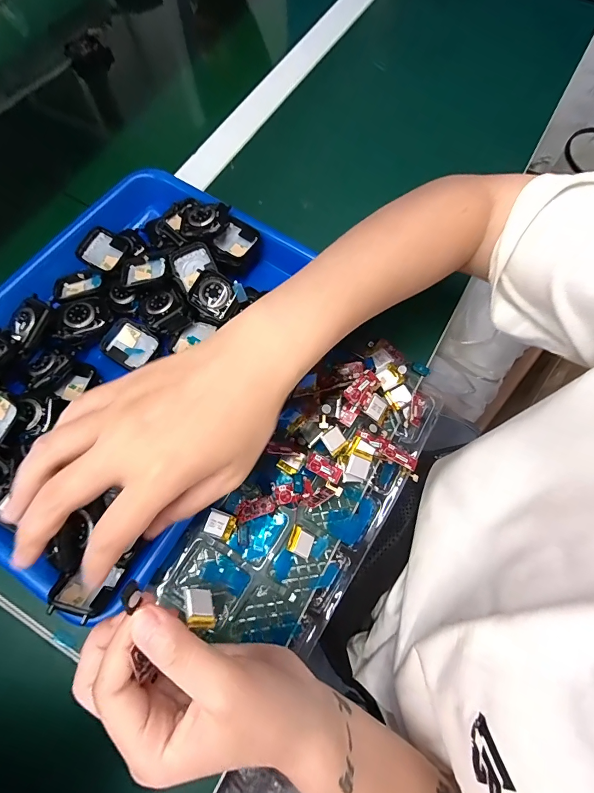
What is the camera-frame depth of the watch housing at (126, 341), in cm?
31.5
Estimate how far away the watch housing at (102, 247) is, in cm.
33.8
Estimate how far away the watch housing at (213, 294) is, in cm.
31.3
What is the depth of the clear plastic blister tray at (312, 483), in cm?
29.6
